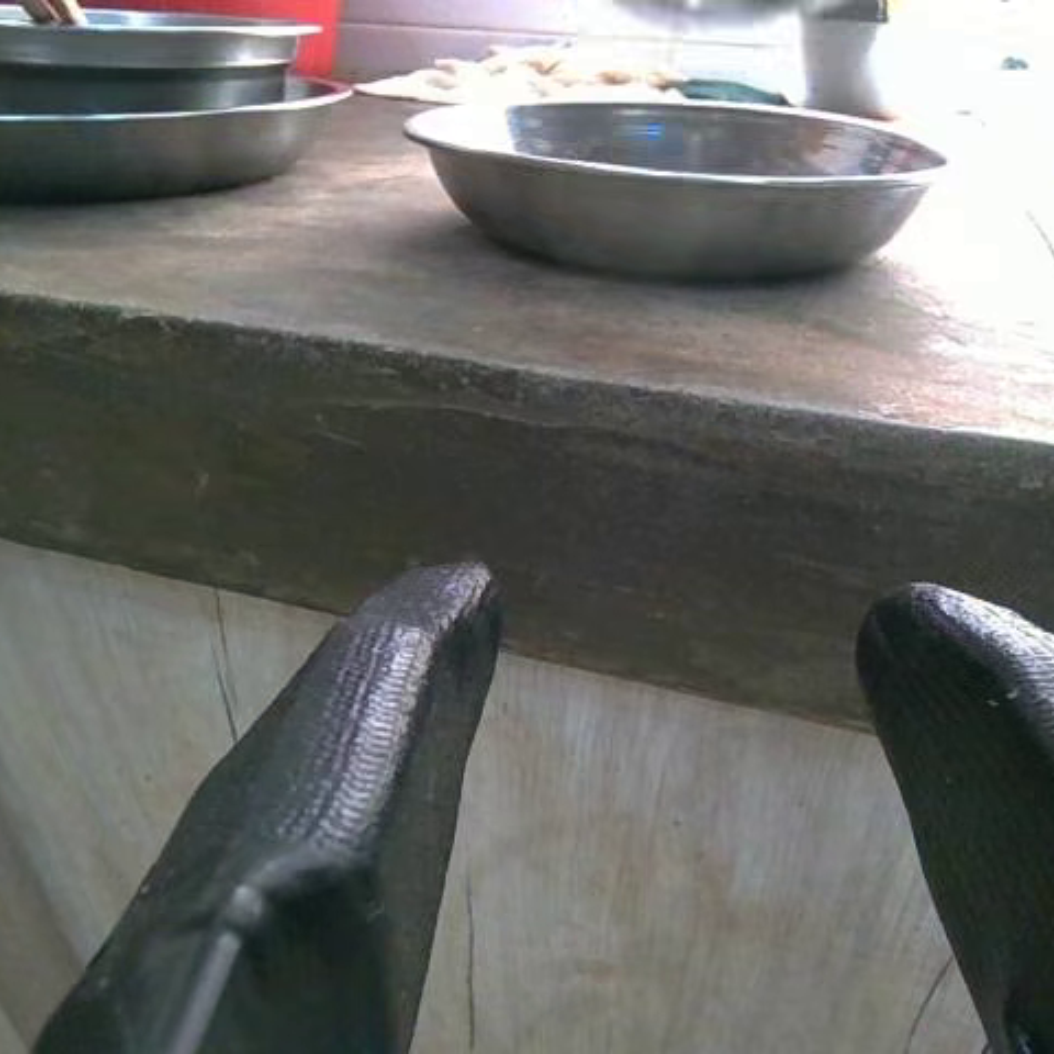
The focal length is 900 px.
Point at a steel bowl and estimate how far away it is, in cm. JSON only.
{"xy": [635, 187], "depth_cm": 21.0}
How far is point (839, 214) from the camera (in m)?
0.221
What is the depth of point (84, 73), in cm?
27.5
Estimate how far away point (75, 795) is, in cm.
37.7
